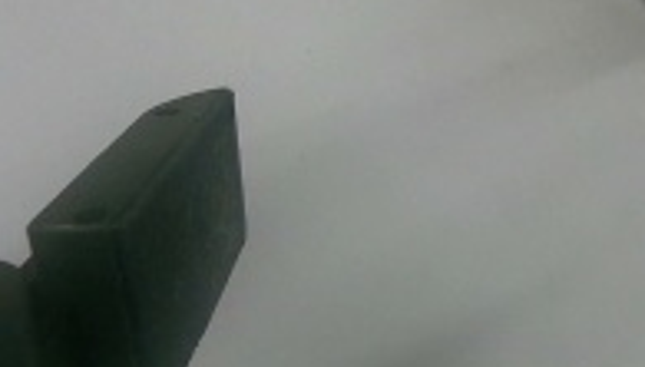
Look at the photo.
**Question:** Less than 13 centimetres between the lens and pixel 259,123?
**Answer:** nope

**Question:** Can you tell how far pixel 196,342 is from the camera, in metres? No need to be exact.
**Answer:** 0.09 metres

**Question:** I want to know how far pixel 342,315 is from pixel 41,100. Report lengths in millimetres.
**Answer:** 85 millimetres

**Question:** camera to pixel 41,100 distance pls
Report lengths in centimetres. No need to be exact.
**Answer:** 17 centimetres

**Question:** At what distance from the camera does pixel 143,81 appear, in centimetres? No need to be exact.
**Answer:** 18 centimetres

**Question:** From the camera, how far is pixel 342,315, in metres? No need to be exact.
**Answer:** 0.15 metres

